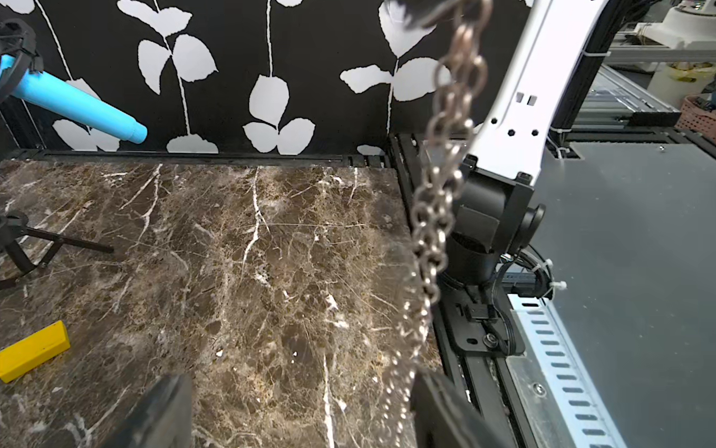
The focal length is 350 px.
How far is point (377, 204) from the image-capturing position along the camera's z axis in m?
0.541

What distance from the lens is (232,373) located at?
1.153 ft

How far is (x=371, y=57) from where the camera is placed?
0.581 m

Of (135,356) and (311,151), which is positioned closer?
(135,356)

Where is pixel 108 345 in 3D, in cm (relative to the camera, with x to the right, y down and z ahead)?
(-26.6, 12.1, 35.2)

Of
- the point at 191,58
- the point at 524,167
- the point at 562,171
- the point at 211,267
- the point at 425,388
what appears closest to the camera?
the point at 425,388

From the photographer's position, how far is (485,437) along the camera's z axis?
77mm

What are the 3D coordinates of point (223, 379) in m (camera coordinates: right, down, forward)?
(-0.135, 0.142, 0.347)

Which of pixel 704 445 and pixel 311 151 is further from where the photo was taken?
pixel 311 151

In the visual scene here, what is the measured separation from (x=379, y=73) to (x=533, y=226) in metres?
0.363

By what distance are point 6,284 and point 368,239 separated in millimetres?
428

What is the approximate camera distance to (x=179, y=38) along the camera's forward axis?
52.9 centimetres

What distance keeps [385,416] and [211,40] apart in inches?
21.82

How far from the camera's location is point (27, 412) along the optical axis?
30.0 centimetres

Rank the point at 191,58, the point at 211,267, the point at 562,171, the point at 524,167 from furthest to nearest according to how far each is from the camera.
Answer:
the point at 562,171 → the point at 191,58 → the point at 211,267 → the point at 524,167

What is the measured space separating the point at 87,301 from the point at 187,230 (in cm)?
14.1

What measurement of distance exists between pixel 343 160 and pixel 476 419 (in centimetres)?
58.7

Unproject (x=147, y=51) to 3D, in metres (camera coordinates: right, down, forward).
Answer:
(-0.364, -0.278, 0.538)

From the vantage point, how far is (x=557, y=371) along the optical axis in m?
0.401

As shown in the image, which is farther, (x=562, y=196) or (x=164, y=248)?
(x=562, y=196)

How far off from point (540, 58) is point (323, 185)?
1.074ft

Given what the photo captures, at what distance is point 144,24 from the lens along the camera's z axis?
1.670 ft

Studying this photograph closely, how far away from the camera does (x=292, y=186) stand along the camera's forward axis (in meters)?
0.556
